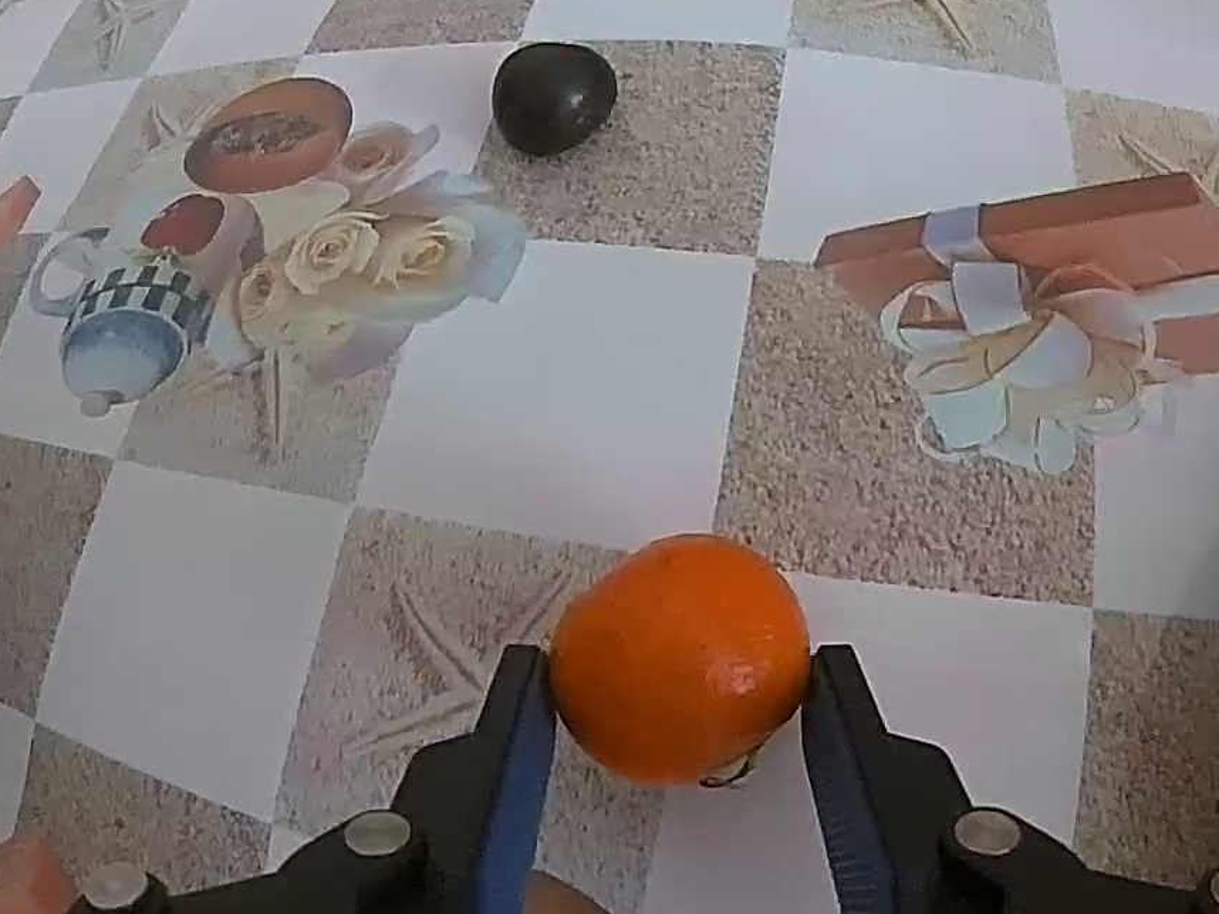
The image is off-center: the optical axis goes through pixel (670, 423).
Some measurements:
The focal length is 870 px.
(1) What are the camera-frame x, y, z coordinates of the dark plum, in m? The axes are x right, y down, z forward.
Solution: (-0.024, -0.072, 0.170)
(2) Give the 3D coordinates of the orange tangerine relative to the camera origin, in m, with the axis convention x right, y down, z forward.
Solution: (0.002, 0.026, 0.104)
